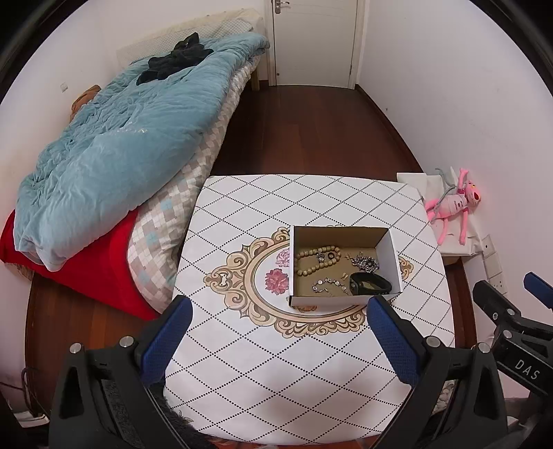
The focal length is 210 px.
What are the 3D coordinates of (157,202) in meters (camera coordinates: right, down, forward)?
(-0.286, -0.075, 0.439)

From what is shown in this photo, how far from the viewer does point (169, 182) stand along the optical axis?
0.480 m

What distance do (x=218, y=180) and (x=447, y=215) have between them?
3.004ft

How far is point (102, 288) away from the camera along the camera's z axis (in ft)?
1.367

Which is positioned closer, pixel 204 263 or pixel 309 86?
pixel 204 263

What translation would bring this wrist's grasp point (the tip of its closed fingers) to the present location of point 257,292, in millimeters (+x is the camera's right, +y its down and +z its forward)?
(-37, 67, 235)

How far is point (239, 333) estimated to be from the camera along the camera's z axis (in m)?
0.327

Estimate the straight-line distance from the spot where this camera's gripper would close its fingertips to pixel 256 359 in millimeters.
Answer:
246

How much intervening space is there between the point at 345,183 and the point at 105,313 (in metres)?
1.151

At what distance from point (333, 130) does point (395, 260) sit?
1.329 metres

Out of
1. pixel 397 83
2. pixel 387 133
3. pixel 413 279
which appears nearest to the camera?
pixel 413 279

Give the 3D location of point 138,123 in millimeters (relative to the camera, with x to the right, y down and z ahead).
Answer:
(-363, -290, 408)

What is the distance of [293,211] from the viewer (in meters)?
0.451

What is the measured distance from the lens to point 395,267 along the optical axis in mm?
310

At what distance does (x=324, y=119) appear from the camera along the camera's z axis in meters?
1.443

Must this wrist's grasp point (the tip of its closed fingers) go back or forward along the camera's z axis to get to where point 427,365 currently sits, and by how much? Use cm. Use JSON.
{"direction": "back", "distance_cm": 7.8}

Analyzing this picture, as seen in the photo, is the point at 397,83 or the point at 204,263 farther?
the point at 397,83

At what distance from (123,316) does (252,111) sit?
1.688m

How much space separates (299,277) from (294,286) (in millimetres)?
18

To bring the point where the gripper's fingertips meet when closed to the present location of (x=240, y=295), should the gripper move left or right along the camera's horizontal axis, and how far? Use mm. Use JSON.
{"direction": "left", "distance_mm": 66}

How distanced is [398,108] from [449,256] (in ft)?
3.680

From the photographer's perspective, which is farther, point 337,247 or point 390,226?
point 390,226

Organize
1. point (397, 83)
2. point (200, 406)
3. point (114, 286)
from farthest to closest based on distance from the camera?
point (397, 83)
point (114, 286)
point (200, 406)

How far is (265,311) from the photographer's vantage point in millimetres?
347

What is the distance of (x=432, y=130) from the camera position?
849mm

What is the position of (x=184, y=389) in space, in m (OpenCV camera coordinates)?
(-0.163, 0.269, 0.270)

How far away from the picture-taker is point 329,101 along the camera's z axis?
1632 mm
